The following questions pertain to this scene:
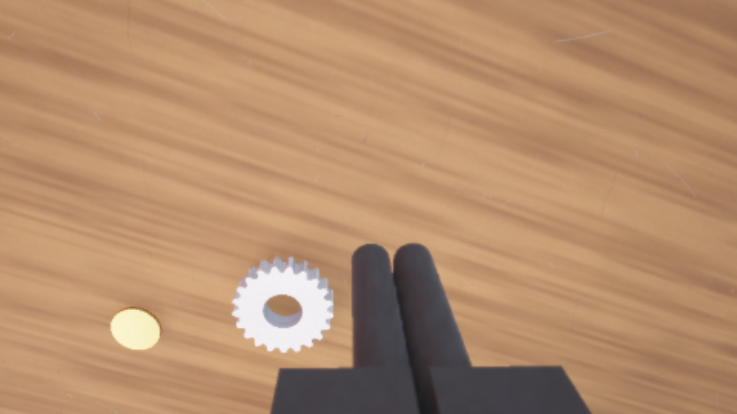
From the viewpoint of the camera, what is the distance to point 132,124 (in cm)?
16.2

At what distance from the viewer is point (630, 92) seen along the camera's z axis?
170 millimetres

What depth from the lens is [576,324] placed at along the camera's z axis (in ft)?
0.663

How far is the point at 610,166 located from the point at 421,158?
2.72 inches

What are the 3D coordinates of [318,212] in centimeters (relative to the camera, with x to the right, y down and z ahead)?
(-1.9, 0.2, 17.7)

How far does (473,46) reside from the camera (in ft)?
0.527

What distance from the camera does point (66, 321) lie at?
187 millimetres

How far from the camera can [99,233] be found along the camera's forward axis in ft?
0.573

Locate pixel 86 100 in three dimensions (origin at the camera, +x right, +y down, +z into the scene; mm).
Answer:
(-96, -36, 158)

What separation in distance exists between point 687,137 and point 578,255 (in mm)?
55

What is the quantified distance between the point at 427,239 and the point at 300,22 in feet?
0.296

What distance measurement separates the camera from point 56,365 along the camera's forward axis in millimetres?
194

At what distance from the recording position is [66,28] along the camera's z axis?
15.0 cm

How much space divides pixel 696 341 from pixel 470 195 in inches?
4.83

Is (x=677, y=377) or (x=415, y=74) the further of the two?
(x=677, y=377)
